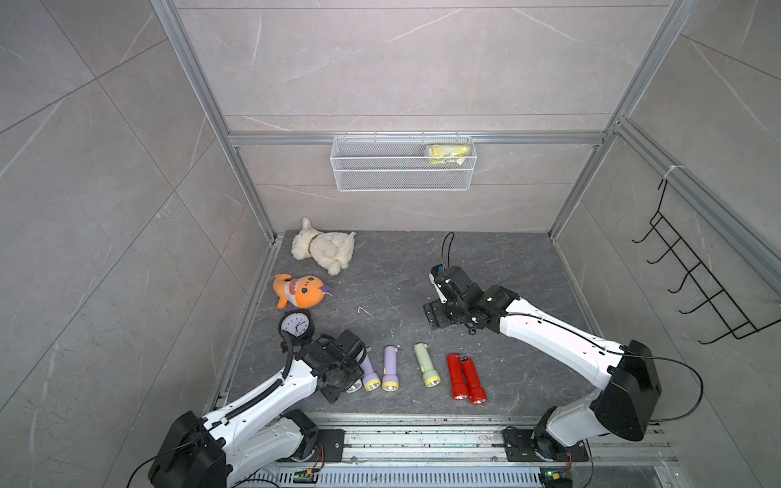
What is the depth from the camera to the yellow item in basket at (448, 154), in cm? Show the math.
Real size ≈ 10.9 cm
Opposite edges: (430, 154), (467, 154)
Size in the image = 467 - 430 = 37 px
Focal length ≈ 300 px
Depth = focal length * real size / size in the image = 300 * 10.9 / 37 = 88.4 cm
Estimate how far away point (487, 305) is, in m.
0.559
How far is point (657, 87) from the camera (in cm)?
80.6
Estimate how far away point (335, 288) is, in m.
1.073
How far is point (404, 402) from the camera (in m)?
0.821
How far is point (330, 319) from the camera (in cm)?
98.4
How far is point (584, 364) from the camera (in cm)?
45.4
